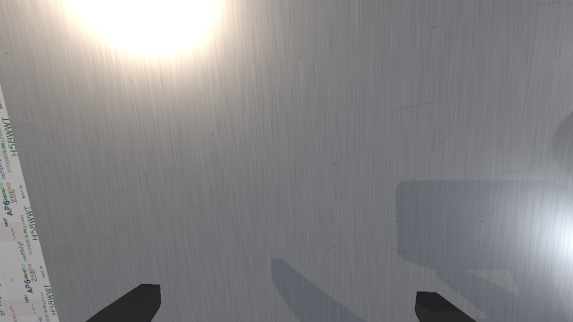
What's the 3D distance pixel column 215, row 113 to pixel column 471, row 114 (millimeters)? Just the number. 121
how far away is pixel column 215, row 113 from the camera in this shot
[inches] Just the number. 6.1
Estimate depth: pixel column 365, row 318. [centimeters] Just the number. 17.7
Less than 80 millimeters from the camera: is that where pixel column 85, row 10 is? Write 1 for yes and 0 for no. 0
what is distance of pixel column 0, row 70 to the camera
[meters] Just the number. 0.152
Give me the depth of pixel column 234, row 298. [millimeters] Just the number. 176
